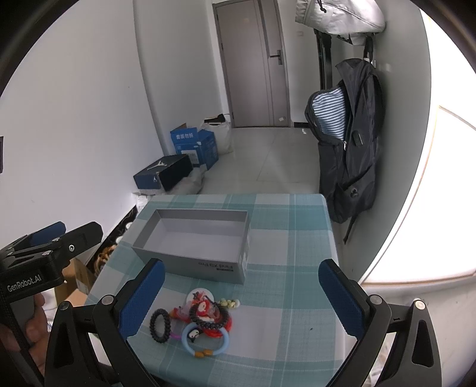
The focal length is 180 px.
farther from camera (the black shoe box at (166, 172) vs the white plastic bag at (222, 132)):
The white plastic bag
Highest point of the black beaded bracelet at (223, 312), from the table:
3.7 cm
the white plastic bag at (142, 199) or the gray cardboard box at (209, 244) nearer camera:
The gray cardboard box
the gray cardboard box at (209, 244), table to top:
6.0 cm
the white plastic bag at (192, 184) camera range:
115.5 cm
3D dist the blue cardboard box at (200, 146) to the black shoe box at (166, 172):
43.8 cm
